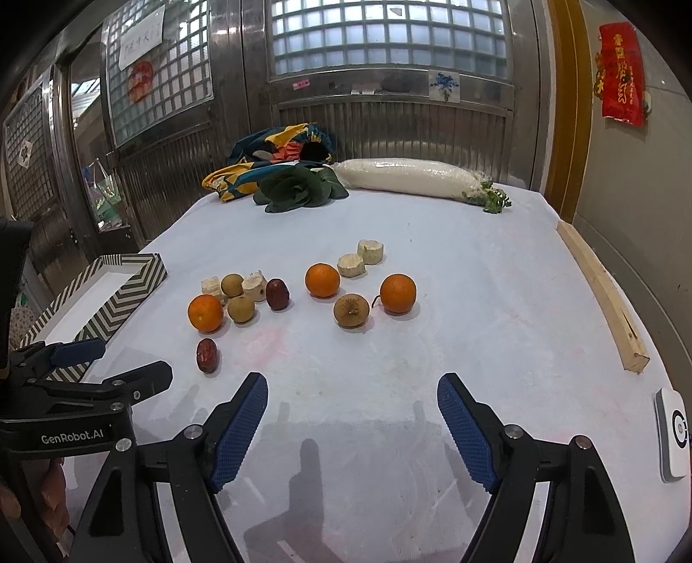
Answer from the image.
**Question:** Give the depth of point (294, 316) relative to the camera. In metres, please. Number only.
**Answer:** 0.236

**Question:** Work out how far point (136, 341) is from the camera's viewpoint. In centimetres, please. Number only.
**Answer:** 21.8

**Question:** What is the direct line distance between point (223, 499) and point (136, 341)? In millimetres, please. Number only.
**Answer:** 199

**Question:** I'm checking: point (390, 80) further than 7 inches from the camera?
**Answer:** yes

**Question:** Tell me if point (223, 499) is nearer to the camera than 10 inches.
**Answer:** yes

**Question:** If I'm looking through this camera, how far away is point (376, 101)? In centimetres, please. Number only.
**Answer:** 52.1

